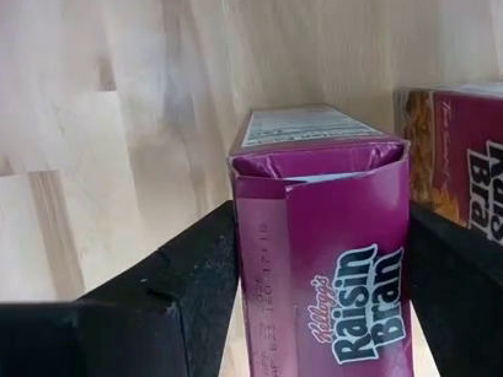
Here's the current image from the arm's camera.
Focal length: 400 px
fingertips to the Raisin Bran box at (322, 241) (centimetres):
2.1
